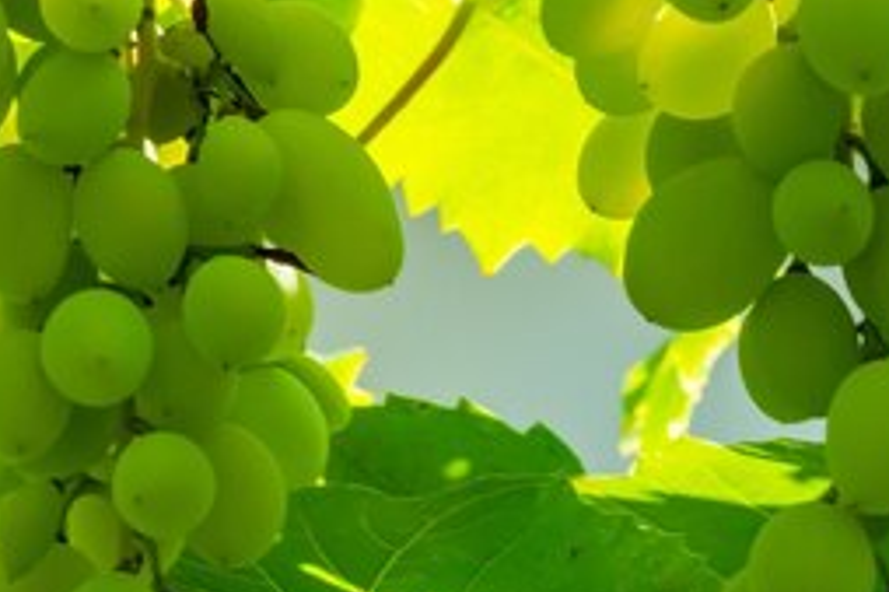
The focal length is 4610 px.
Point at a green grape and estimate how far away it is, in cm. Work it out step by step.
Position in the image: (334, 204)
Edge pixels: (285, 110), (376, 288)
Span in pixels = sqrt((376 - 285)^2 + (288 - 110)^2) = 200 px
Actual span: about 2.6 cm
Depth = focal length * actual span / span in pixels = 4610 * 2.6 / 200 = 59.9 cm
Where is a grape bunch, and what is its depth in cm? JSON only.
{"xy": [159, 471], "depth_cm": 58.7}
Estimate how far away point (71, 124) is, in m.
0.60
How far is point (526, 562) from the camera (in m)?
0.69
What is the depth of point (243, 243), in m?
0.60
